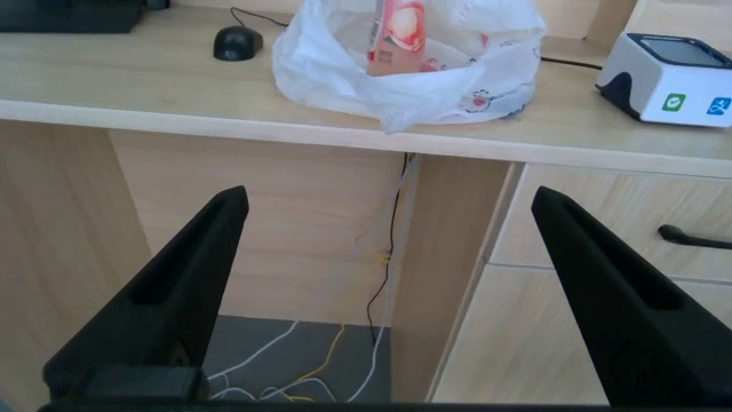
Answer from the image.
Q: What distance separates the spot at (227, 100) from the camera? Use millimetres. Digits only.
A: 355
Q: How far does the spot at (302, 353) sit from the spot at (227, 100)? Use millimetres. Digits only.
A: 950
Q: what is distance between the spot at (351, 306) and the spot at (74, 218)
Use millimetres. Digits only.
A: 744
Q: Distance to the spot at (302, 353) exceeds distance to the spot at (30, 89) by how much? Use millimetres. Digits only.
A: 792
